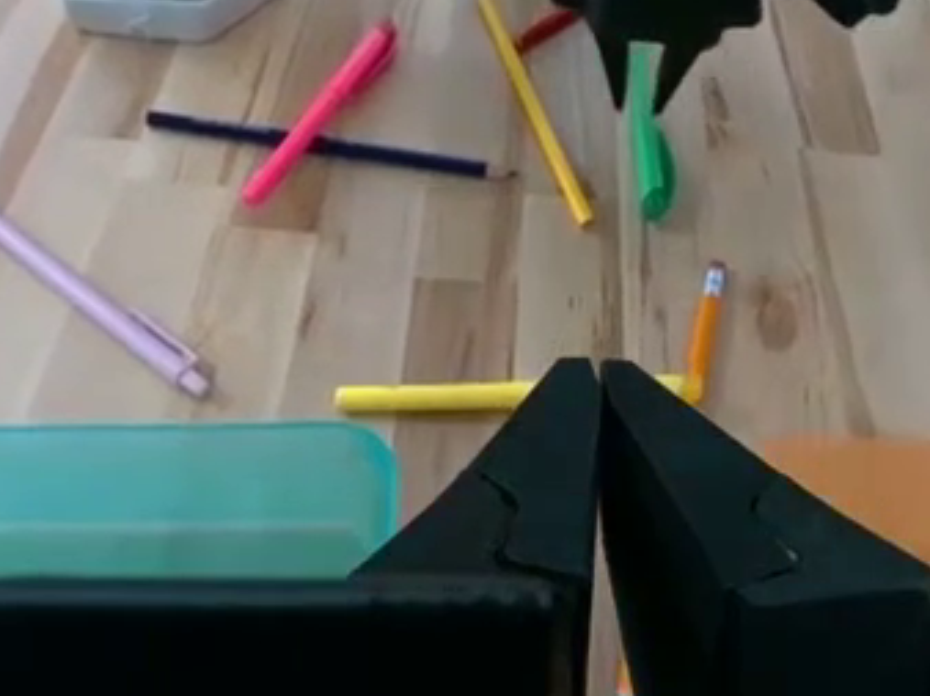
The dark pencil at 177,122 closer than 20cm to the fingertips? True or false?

False

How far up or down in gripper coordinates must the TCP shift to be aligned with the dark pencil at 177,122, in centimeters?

3.0cm down

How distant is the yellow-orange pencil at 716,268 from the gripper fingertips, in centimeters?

28.7cm

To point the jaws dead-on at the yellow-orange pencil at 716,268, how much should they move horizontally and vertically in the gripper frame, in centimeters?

7.0cm right, then 8.4cm down

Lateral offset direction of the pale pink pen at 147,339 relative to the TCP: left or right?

Left

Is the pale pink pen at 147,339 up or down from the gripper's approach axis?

Down

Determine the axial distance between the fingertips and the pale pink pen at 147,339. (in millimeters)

215mm

